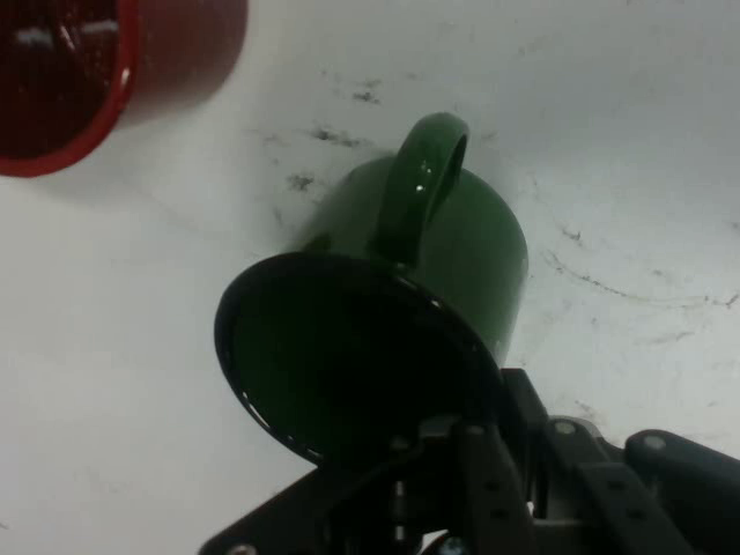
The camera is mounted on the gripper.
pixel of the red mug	(93, 69)
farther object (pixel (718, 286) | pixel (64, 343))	Pixel (64, 343).
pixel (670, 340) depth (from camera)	0.281 m.
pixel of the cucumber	No cucumber in view.
